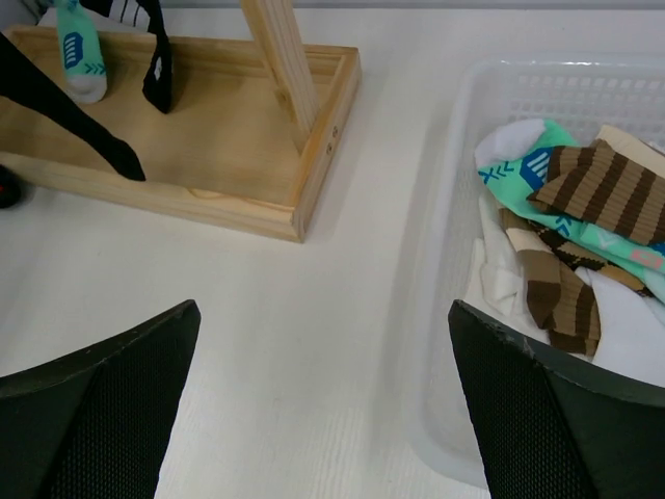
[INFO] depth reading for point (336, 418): 359 mm
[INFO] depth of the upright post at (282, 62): 341 mm
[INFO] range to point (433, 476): 328 mm
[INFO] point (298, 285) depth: 418 mm
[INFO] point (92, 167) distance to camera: 535 mm
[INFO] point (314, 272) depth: 421 mm
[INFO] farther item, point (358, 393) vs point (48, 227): point (48, 227)
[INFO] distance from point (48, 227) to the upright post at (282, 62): 383 mm
